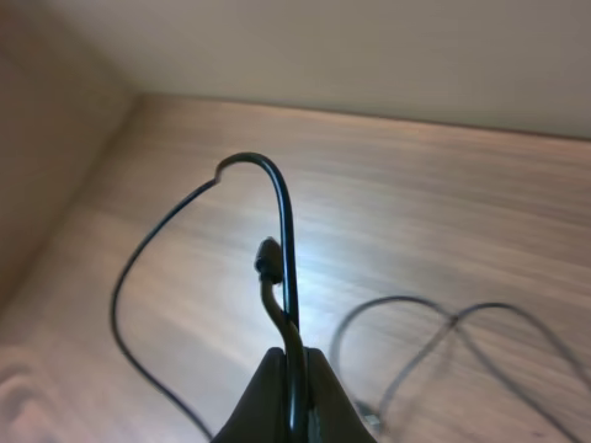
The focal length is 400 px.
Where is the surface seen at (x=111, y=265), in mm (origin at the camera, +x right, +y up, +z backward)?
(-320, -76, -693)

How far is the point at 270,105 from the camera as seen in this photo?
68.4cm

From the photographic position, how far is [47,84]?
2.431 ft

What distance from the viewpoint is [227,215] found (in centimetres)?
62.1

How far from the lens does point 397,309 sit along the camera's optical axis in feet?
1.463

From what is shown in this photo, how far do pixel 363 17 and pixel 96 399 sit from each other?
62.5 centimetres

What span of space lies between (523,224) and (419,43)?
22.5cm

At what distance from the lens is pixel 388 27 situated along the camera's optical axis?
42.8 cm

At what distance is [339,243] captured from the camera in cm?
51.4

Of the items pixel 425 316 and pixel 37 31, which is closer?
pixel 425 316

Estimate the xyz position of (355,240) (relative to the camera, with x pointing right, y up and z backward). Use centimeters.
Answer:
(7.5, -2.4, -50.5)

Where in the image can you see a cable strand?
(282, 234)

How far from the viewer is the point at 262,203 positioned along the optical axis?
23.56 inches

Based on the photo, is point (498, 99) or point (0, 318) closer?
point (498, 99)

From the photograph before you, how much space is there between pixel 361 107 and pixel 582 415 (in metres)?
0.439

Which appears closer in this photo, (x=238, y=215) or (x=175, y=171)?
(x=238, y=215)

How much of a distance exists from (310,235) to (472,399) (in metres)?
0.264

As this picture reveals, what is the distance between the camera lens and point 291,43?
52.1cm
